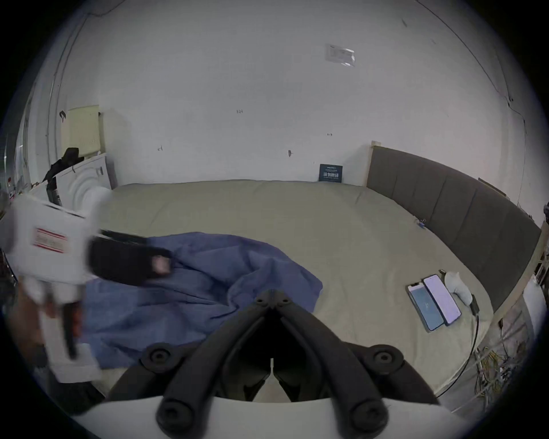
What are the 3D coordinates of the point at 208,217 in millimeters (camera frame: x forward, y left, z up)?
(570, 246, 8)

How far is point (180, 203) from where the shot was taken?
2.195 feet

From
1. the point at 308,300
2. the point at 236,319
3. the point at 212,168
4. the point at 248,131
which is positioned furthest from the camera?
the point at 212,168

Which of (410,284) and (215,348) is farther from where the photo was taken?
(410,284)

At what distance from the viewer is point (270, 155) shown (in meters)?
1.038

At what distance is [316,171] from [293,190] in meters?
0.359

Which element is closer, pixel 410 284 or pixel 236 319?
pixel 236 319

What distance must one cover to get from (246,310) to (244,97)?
1.143 meters

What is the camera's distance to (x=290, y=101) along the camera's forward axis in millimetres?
862

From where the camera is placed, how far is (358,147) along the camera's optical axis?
1.004 metres

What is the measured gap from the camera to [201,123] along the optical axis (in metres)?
0.899

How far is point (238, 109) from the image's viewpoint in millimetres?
877

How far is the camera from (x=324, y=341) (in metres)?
0.054

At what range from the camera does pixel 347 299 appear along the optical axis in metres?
0.296

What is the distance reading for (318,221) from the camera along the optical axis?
57.2 centimetres

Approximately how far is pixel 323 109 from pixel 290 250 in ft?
3.199

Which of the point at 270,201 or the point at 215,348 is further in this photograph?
the point at 270,201

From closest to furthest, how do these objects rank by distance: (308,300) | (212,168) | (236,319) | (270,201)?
(236,319) < (308,300) < (270,201) < (212,168)

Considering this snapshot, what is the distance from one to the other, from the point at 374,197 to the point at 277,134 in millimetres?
713

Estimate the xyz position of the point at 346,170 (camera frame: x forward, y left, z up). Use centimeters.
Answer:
(108.8, -53.1, 36.6)

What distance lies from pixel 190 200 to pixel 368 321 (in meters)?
0.802

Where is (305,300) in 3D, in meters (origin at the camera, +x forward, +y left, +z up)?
(0.279, -0.059, -0.152)

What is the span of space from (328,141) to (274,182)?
48.0cm
